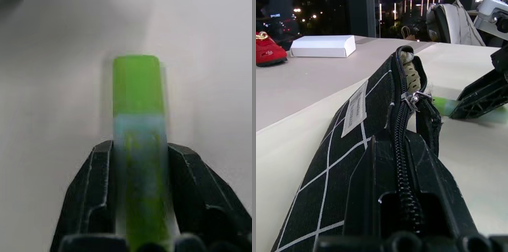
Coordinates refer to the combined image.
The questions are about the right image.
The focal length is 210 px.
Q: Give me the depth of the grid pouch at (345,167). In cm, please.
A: 12.4
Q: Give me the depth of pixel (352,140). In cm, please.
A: 13.7
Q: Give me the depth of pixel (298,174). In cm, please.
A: 18.8
